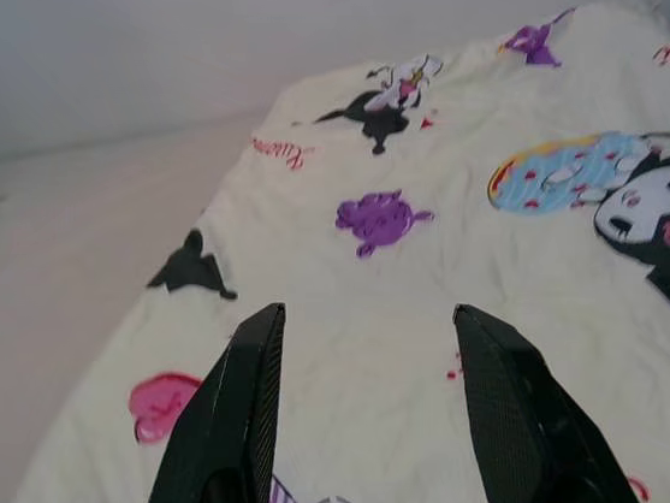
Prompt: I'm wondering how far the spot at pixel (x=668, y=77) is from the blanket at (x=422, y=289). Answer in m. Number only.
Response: 0.394

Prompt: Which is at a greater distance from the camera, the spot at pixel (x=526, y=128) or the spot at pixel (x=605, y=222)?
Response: spot at pixel (x=526, y=128)

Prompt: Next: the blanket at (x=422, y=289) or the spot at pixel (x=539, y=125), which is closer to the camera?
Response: blanket at (x=422, y=289)

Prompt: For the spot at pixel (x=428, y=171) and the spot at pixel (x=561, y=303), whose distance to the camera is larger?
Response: spot at pixel (x=428, y=171)

